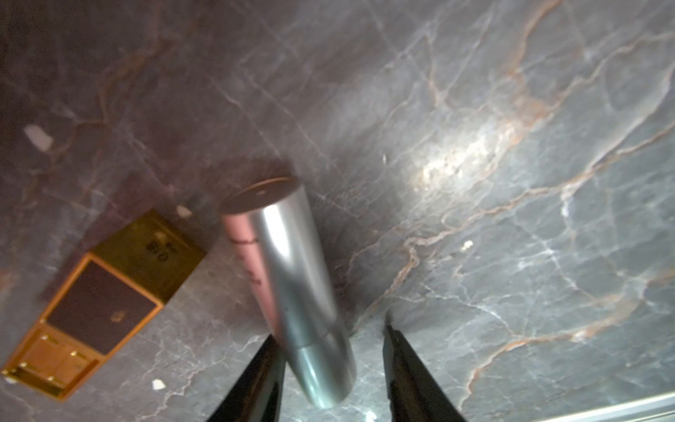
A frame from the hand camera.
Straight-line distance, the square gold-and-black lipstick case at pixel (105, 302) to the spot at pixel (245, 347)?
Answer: Best guess: 0.057 m.
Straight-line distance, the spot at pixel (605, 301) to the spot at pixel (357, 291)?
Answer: Best guess: 0.094 m.
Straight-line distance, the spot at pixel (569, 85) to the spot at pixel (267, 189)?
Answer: Best guess: 0.083 m.
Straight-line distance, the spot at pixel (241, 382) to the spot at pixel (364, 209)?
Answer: Best guess: 0.060 m.
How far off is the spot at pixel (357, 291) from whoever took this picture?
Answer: The spot at pixel (357, 291) sits about 0.091 m away.
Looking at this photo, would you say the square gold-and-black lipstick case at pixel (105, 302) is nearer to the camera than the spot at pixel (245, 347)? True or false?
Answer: true
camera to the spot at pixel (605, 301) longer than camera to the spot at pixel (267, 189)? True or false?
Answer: true
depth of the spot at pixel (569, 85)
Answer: 0.060 m.
